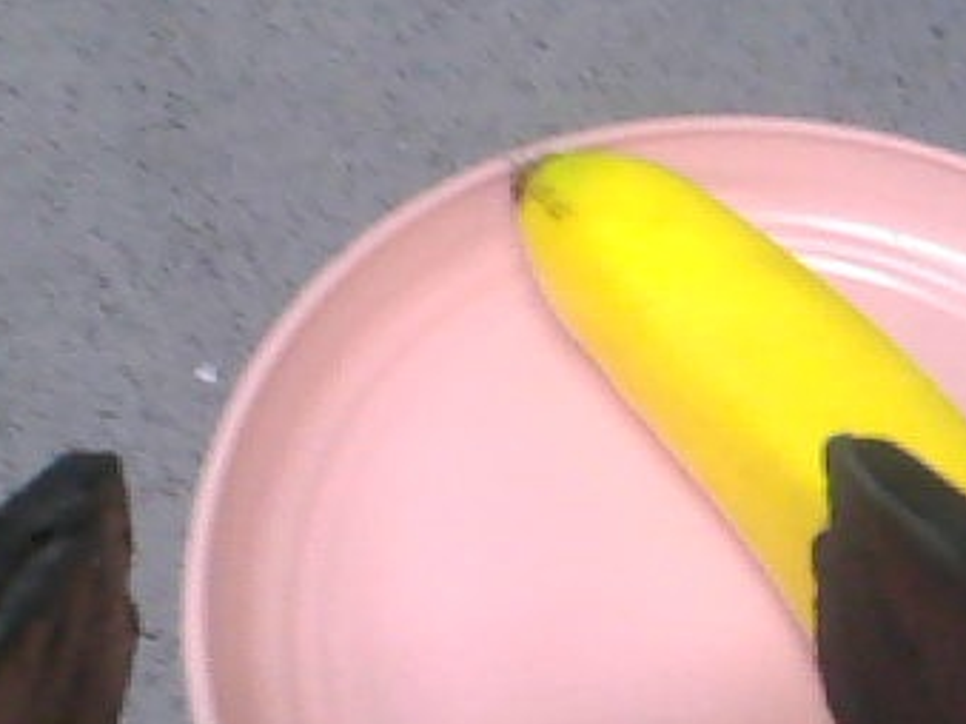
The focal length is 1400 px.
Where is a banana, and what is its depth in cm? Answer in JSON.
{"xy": [713, 332], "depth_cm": 24.8}
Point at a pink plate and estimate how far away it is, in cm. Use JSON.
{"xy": [511, 708], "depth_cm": 24.1}
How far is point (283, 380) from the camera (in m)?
0.264
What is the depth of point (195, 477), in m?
0.276
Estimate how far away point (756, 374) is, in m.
0.241
